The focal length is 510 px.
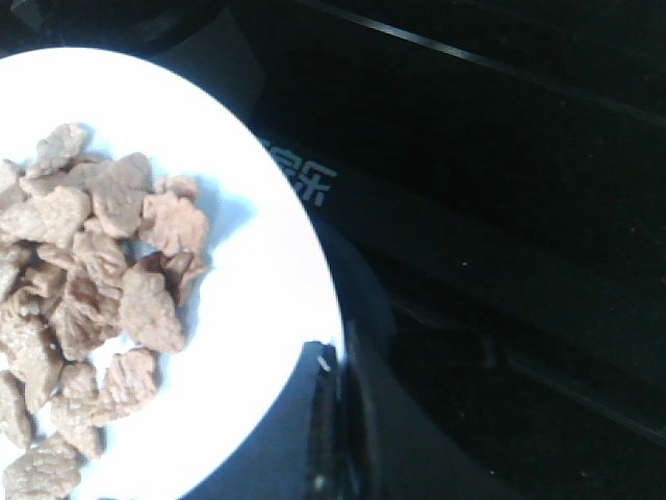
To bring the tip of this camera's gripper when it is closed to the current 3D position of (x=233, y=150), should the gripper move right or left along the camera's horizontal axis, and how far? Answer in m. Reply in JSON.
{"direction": "left", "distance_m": 0.027}

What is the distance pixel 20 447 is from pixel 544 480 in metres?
0.157

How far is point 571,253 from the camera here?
17.7 cm

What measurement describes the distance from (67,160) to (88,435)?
0.253 ft

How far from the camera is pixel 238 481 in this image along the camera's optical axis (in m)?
0.065

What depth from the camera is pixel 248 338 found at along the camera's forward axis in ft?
0.442

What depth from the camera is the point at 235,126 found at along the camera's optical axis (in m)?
0.125

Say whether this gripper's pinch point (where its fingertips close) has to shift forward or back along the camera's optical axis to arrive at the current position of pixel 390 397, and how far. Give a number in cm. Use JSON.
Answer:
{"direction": "back", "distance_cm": 3.0}

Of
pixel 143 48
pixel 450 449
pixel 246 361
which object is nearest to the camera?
pixel 450 449

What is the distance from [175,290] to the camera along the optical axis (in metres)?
0.139

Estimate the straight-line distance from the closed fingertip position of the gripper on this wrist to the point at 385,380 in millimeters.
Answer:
26

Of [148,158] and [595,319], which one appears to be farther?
[595,319]

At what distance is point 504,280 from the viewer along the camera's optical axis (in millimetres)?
180

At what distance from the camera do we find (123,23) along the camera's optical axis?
0.764 feet

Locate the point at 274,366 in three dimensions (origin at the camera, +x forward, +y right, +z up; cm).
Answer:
(13.2, -1.4, -3.3)

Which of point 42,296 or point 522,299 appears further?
point 522,299

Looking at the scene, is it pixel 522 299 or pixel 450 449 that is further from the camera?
pixel 522 299

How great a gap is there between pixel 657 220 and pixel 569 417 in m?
0.072

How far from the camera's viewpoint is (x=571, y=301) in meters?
0.174

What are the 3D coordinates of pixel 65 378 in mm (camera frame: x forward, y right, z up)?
(146, -75, -40)

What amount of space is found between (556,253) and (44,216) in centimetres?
16.1

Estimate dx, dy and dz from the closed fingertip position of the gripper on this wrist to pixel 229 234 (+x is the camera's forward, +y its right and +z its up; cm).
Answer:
(1.9, -2.9, 3.3)

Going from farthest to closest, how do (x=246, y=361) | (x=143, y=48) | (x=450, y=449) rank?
(x=143, y=48) → (x=246, y=361) → (x=450, y=449)

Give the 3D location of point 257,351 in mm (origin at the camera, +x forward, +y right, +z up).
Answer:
(134, -19, -30)

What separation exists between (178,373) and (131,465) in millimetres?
29

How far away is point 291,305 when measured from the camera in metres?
0.128

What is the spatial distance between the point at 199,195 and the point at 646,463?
15.6 cm
